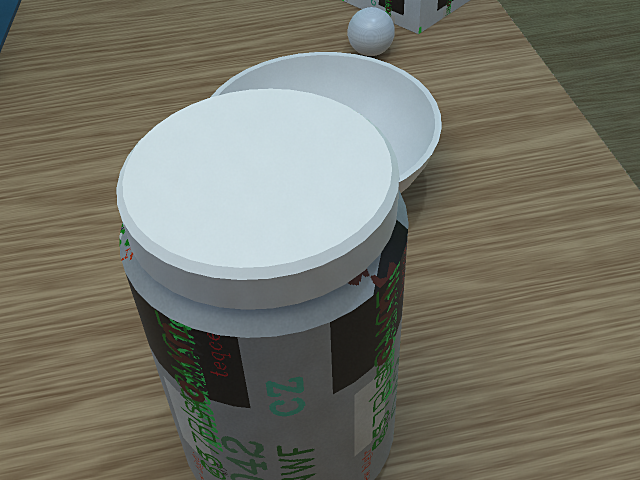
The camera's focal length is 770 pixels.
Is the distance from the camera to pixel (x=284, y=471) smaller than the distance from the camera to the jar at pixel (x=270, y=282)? No
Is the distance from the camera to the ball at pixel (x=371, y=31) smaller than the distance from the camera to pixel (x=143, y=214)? No
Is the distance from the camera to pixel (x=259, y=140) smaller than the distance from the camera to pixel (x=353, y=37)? Yes
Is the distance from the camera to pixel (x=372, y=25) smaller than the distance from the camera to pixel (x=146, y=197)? No
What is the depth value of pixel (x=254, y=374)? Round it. Around 20 cm
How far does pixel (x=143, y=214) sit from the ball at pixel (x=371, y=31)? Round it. Around 30 cm
